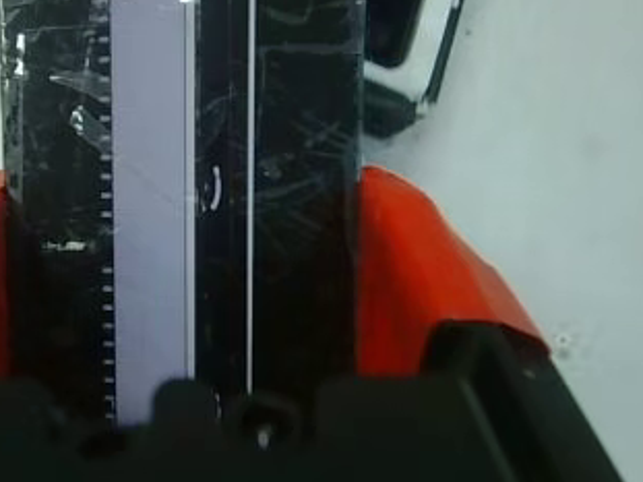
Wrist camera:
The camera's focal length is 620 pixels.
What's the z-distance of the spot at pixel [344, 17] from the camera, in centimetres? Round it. 11 cm.
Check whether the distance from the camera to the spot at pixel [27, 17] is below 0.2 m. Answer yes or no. Yes.
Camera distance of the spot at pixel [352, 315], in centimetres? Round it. 12 cm.
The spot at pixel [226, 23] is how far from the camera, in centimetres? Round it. 11 cm.
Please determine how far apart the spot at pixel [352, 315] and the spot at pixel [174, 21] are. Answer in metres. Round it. 0.06 m.
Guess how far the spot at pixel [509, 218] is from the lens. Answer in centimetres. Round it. 19 cm.
